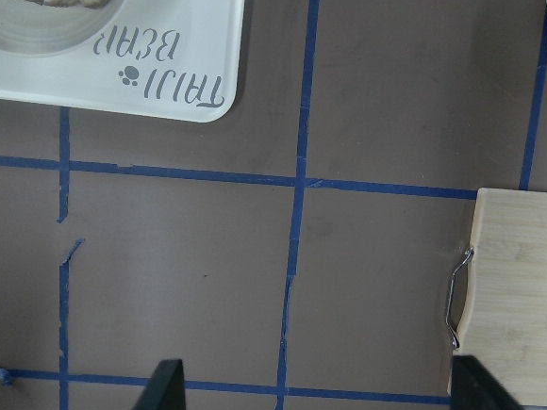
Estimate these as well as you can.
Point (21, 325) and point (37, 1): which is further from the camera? Point (21, 325), by depth.
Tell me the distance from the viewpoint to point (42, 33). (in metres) Roughly 0.438 metres.
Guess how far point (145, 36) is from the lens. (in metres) 0.438 metres.
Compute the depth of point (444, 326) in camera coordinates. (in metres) Point (444, 326) sits about 0.482 metres away.
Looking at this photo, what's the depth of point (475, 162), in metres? Looks like 0.455 metres.
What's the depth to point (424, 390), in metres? Roughly 0.495 metres.
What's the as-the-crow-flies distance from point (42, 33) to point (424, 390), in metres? Around 0.560 metres, point to point.
